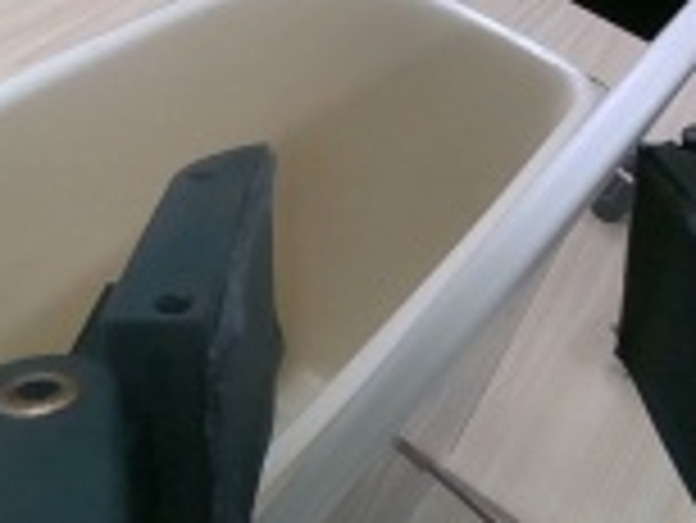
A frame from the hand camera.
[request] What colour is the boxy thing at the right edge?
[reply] It's black.
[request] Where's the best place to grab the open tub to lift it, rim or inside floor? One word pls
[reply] Rim
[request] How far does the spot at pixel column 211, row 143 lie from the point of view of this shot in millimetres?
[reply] 213
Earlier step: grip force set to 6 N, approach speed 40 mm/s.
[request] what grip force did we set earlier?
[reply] The grip force was set to 6 N.
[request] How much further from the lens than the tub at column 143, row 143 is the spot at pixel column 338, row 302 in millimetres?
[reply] 71
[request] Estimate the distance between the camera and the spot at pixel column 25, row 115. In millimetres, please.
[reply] 164
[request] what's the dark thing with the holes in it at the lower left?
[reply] It looks like part of the robot's own gripper.
